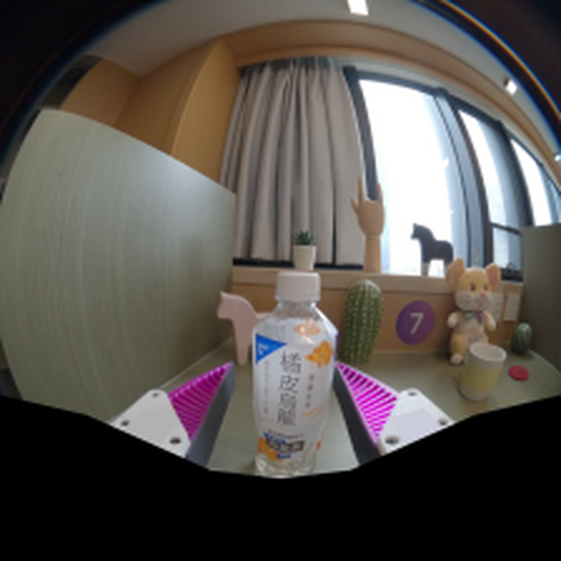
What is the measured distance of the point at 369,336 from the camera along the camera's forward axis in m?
0.437

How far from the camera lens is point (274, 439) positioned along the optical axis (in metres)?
0.141

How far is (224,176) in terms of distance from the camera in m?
0.943

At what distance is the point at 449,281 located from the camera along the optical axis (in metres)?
0.408

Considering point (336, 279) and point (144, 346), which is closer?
point (144, 346)

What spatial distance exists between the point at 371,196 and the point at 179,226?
0.913 meters

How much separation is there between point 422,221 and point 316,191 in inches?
27.45

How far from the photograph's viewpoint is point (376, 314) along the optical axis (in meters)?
0.434

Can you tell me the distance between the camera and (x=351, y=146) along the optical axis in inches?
31.88

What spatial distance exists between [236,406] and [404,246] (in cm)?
112.9

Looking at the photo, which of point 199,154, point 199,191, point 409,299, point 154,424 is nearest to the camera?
point 154,424

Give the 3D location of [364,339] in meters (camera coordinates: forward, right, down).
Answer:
(0.437, 0.179, 0.128)

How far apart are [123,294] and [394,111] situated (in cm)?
165.0

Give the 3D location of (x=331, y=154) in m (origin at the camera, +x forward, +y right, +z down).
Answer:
(0.808, 0.217, -0.537)

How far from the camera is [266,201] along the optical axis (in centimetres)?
79.0

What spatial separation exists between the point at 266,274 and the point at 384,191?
0.905 metres

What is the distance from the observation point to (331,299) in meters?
0.535

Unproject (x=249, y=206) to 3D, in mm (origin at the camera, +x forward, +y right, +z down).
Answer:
(829, -126, -289)

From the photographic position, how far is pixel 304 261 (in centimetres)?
55.8

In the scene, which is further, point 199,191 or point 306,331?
point 199,191

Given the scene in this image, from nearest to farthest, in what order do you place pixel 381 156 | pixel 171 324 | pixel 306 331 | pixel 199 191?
pixel 306 331 → pixel 171 324 → pixel 199 191 → pixel 381 156

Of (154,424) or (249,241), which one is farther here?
(249,241)

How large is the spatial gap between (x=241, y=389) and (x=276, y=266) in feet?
1.829
